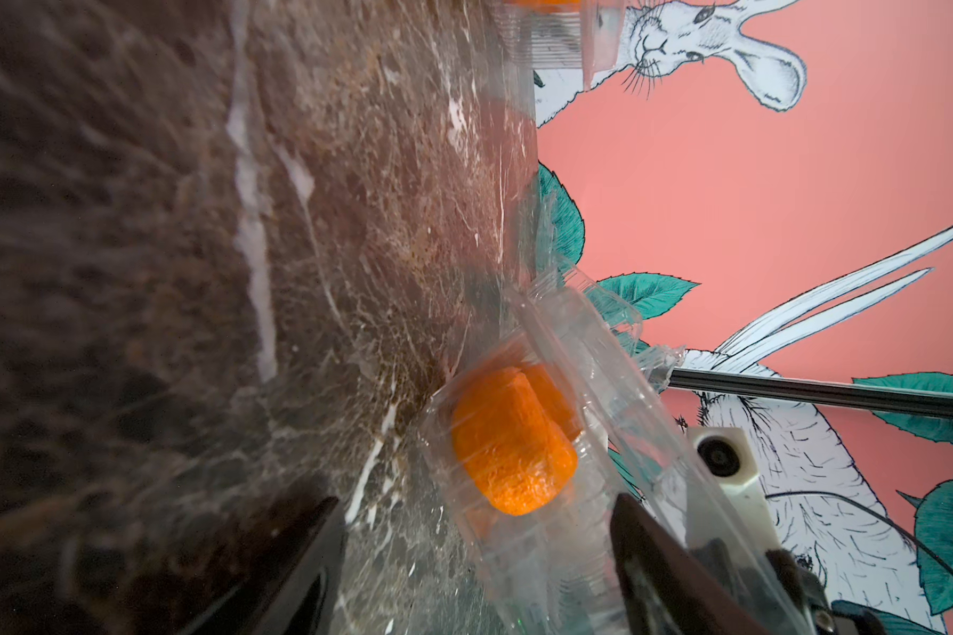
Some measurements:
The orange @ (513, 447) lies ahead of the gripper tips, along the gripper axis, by 4 cm.
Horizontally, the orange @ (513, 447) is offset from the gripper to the right.
